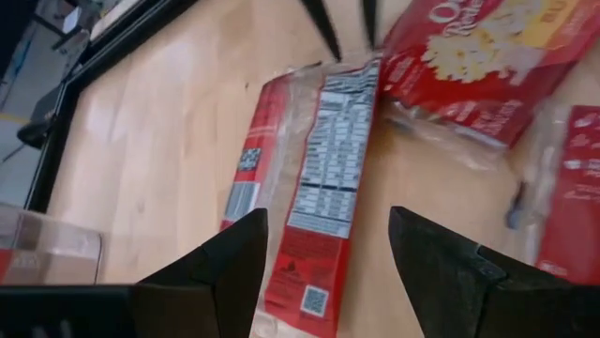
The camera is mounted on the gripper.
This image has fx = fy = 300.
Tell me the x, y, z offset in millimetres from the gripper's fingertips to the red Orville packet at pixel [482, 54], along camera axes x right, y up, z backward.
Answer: (83, 80, -46)
